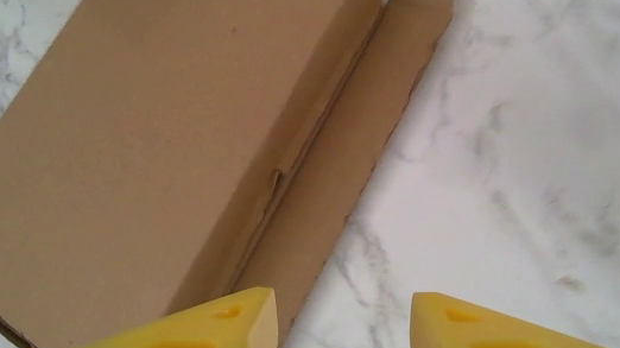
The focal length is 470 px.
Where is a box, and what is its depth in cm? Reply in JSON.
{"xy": [164, 105], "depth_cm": 25.7}
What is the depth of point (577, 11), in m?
0.292
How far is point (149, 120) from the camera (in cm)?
25.6
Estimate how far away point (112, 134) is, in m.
0.258
